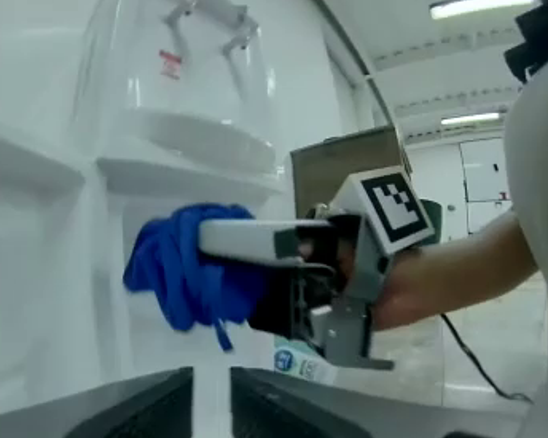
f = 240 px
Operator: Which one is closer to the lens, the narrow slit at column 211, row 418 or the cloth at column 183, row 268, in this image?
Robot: The cloth is closer.
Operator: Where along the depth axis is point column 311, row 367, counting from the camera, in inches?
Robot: Approximately 17.8 in.
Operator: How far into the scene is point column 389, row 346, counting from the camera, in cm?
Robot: It's roughly 66.2 cm from the lens.
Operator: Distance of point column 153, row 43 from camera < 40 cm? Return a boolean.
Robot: True
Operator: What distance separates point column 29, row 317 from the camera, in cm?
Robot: Around 11.2 cm.
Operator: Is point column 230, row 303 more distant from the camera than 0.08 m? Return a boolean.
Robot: True
